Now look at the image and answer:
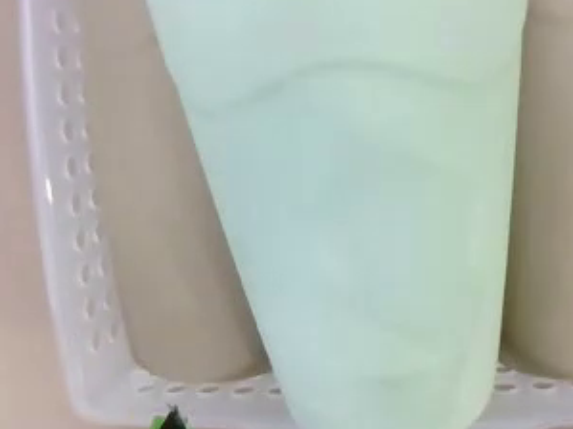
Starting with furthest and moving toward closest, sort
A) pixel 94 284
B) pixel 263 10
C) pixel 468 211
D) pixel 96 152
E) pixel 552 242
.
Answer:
pixel 94 284 > pixel 96 152 > pixel 552 242 > pixel 468 211 > pixel 263 10

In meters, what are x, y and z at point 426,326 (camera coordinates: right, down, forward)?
(0.031, 0.025, 0.150)

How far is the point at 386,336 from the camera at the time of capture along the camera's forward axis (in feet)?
0.494

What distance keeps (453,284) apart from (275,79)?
0.059 meters

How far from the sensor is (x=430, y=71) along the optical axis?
0.395ft

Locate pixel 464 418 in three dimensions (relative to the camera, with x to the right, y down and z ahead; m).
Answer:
(0.045, 0.053, 0.170)

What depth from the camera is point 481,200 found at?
0.141 m

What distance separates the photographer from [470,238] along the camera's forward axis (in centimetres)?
14.3

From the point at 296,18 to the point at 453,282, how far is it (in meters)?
0.067

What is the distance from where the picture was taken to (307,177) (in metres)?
0.134

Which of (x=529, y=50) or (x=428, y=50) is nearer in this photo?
(x=428, y=50)

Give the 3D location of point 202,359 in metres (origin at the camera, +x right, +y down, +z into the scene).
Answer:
(-0.027, 0.044, 0.211)

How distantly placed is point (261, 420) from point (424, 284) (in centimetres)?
8.4

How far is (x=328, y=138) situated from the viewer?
128 mm

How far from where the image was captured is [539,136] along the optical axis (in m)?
0.163

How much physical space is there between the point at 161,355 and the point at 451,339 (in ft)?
0.326

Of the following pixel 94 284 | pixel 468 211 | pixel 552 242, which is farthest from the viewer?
pixel 94 284

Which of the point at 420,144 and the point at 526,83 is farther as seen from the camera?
the point at 526,83

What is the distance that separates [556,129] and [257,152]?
76 millimetres

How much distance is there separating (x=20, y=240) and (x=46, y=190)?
103mm

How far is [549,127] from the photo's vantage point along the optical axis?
16.1cm

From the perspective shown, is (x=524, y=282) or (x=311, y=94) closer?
(x=311, y=94)

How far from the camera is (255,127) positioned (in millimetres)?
132
